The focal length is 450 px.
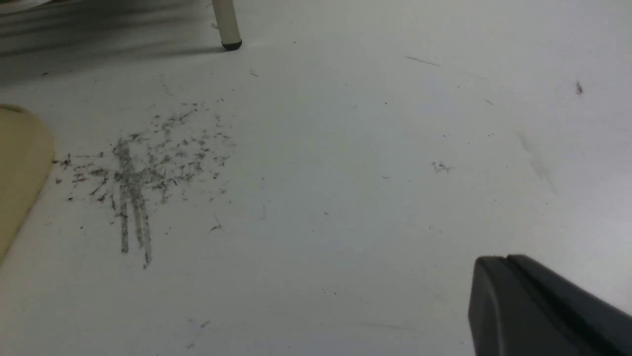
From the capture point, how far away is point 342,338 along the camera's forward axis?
0.24m

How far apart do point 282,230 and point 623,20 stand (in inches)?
16.88

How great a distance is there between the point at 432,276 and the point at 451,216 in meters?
0.05

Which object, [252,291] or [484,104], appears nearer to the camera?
[252,291]

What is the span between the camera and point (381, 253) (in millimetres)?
276

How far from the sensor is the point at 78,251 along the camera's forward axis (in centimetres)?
29.9

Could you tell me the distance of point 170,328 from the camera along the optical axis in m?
0.25

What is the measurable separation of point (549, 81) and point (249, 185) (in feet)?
0.90

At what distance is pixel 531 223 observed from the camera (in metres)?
0.28

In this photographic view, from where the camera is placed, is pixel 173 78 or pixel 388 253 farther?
pixel 173 78

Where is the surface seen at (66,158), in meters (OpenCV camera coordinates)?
(-0.207, -0.020, 0.374)

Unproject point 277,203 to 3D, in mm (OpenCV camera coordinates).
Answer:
(-27, 15, 314)

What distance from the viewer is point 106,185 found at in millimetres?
344

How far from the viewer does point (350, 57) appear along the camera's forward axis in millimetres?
455

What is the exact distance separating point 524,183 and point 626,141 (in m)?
0.09

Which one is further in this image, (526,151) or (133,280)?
(526,151)

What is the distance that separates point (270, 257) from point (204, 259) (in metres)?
0.04

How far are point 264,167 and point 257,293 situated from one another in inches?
4.40

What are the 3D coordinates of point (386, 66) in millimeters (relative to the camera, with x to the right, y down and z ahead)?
(69, -114, 438)

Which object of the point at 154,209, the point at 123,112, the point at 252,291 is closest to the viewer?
the point at 252,291

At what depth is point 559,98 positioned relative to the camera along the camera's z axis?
374mm

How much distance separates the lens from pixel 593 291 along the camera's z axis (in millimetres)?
244

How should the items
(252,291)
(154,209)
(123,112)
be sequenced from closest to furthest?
(252,291)
(154,209)
(123,112)
